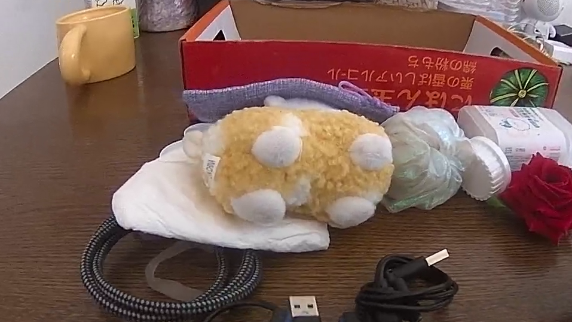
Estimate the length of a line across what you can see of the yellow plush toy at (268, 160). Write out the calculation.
Real size: about 10.9 cm
Edge pixels: (186, 157), (394, 167)
Size in pixels = sqrt((394 - 186)^2 + (167 - 157)^2) = 208 px
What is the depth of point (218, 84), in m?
0.340
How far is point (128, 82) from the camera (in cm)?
45.1
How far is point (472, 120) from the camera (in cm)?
29.7
